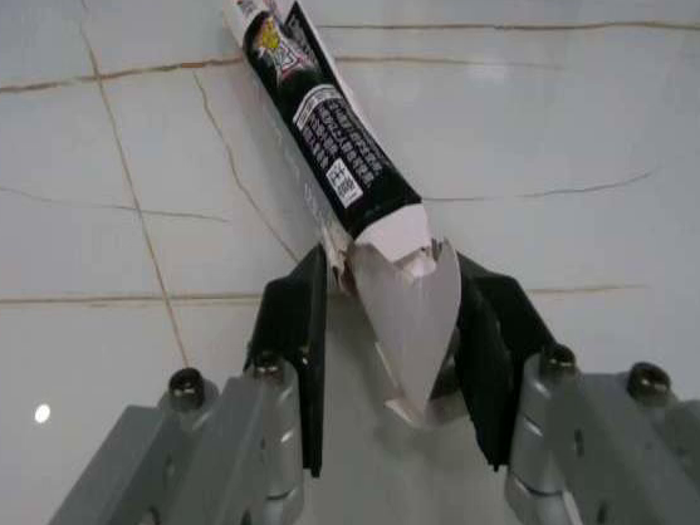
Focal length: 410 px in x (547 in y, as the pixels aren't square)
Q1. The spot at pixel (155,6) to the spot at pixel (603,318), how far?
(A) 0.18 metres
(B) 0.27 metres
(C) 0.40 metres
(D) 0.58 metres
A1. B

Q2. Going by depth from the camera, is the spot at pixel (660,143) the nearer one relative to the spot at pixel (529,8)?
(A) Yes
(B) No
A2. A

Q3. The spot at pixel (660,143) is how far from the spot at pixel (280,292)?
(A) 0.27 metres
(B) 0.41 metres
(C) 0.17 metres
A3. C

Q4. Can you tell if the spot at pixel (155,6) is more than 0.47 metres away from the camera?
(A) Yes
(B) No
A4. B

Q5. From where the camera sits, does the spot at pixel (671,286) lie nearer than the spot at pixel (280,292)?
(A) Yes
(B) No
A5. B

